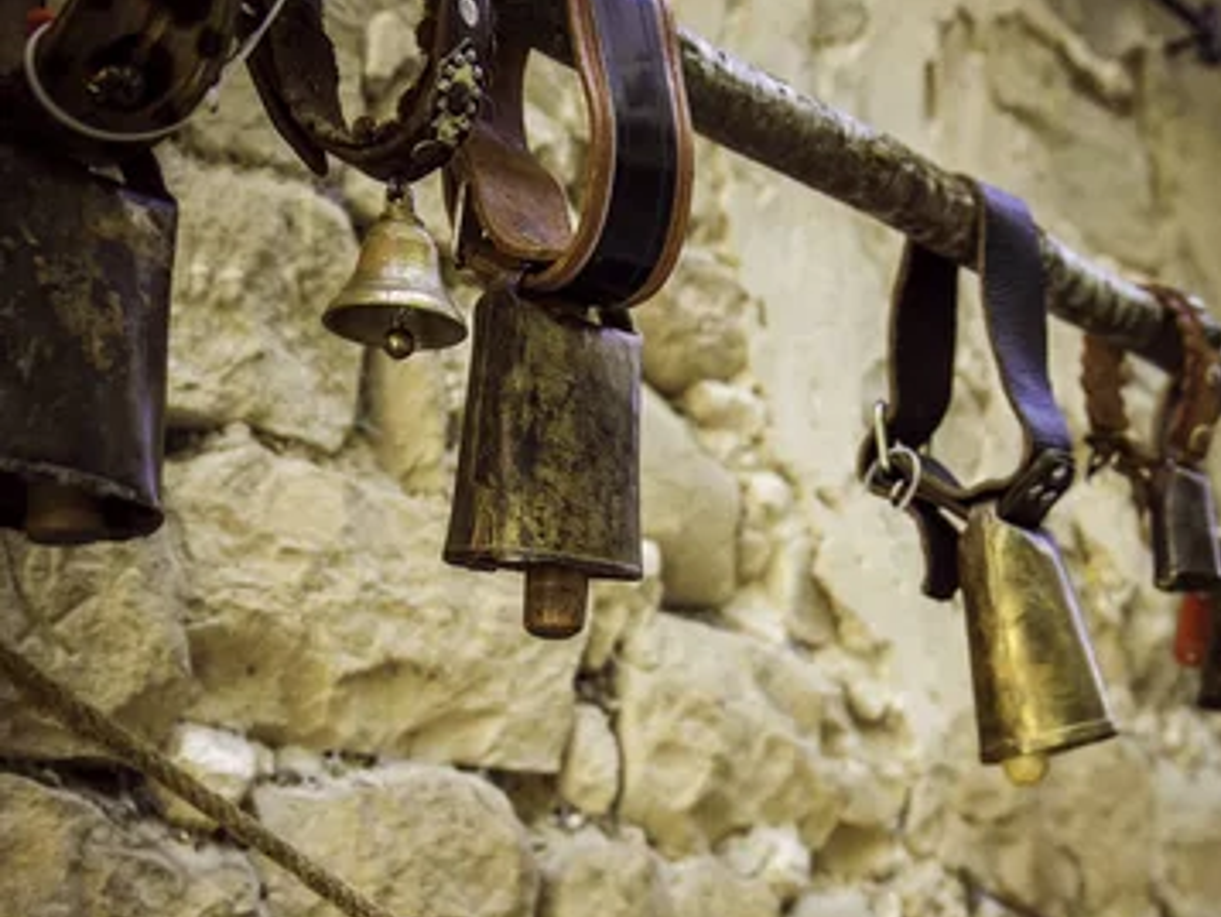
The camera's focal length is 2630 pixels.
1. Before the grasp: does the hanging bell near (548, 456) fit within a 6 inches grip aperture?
Yep
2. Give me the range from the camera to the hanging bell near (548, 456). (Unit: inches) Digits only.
40.9
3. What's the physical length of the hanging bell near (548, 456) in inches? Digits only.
5.1
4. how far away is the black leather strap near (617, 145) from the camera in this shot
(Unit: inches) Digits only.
40.2
